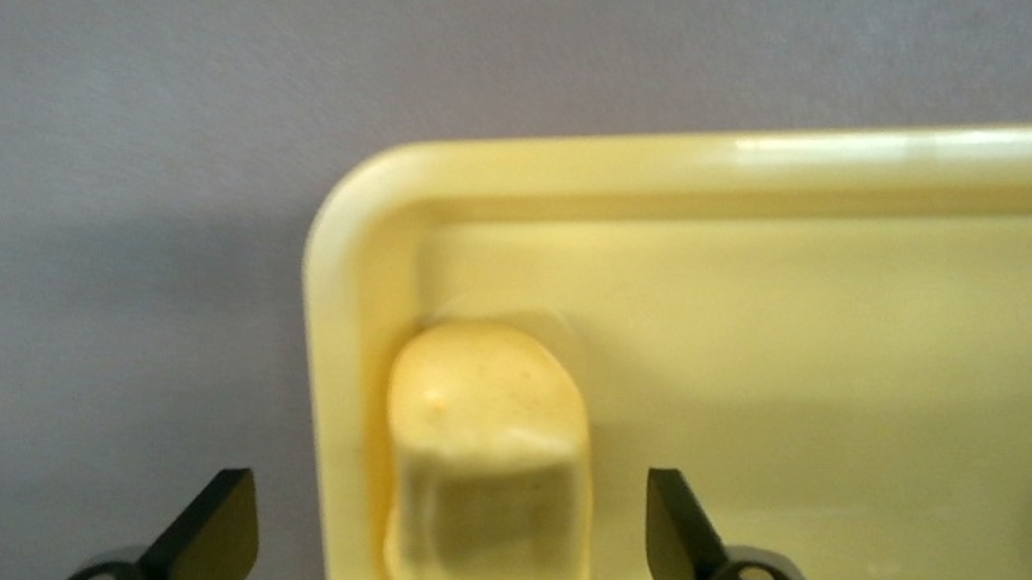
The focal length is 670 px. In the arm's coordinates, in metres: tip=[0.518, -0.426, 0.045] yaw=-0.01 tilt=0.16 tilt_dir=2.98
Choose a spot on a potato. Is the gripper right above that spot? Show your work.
Potato: at (492, 486)
Going straight down, the gripper lands at: (463, 491)
Offset right in the image ≈ 0.007 m
Offset up in the image ≈ 0.001 m
Image right, in the arm's axes = (cos(yaw), sin(yaw)) = (cos(-0.01), sin(-0.01)) = (1.000, -0.010)
Image up, in the arm's axes = (-sin(yaw), cos(yaw)) = (0.010, 1.000)
Move = offset right · image right + offset up · image up = 0.007 · (1.000, -0.010) + 0.001 · (0.010, 1.000) = (0.007, 0.001) m
Target = tip + move = (0.518, -0.426) + (0.007, 0.001) = (0.525, -0.425) m
Length of the move = √(0.007² + 0.001²) = 0.007 m
Lined up (within 0.02 m)? 0.007 < 0.02, so yes
